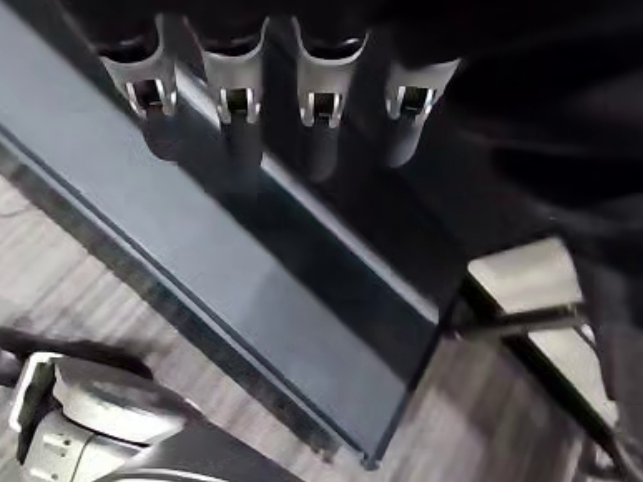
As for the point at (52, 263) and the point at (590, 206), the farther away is the point at (52, 263).
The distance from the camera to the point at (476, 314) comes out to 92.4 cm.
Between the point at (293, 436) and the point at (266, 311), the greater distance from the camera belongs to the point at (293, 436).
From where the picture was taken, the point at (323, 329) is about 59.1 cm away.
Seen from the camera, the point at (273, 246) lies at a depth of 58.3 cm.
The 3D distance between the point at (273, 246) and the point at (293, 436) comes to 27.3 cm.
